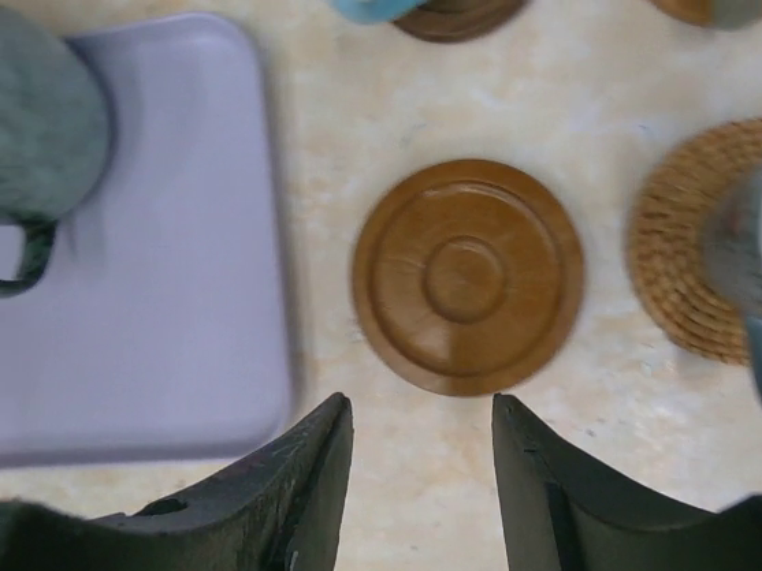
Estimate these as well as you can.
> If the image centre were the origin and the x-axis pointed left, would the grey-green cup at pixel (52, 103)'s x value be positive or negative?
Positive.
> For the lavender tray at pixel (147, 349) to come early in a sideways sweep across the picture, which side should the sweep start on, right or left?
Left.
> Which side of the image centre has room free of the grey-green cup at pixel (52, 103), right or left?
Right.
